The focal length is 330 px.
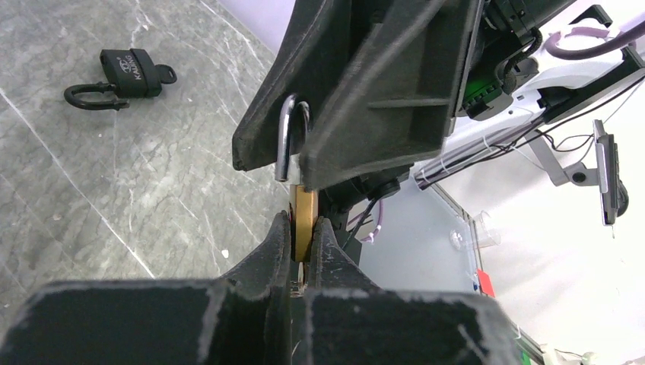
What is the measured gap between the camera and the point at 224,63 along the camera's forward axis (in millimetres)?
534

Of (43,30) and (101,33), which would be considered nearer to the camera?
(43,30)

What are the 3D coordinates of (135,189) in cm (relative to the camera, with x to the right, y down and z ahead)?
(-19.3, 0.5, 34.0)

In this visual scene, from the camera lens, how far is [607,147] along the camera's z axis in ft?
1.715

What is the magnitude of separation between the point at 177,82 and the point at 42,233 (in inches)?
9.97

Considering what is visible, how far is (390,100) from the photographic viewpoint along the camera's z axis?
12.1 cm

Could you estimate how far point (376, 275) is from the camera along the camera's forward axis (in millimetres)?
545

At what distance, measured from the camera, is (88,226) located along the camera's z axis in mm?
295

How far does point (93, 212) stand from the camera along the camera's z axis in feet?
0.994

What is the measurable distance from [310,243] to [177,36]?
0.496 meters

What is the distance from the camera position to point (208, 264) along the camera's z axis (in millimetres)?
357

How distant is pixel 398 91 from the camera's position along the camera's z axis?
12.8 cm

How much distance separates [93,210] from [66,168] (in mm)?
47

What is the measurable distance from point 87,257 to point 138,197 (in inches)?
3.01

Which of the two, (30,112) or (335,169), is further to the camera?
(30,112)

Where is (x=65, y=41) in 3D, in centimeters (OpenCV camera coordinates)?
(-28.6, -16.0, 36.3)

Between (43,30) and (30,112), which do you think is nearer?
(30,112)

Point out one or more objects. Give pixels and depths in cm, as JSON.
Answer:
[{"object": "black padlock", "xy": [122, 72], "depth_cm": 36.3}, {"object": "key", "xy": [166, 74], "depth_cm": 41.2}]
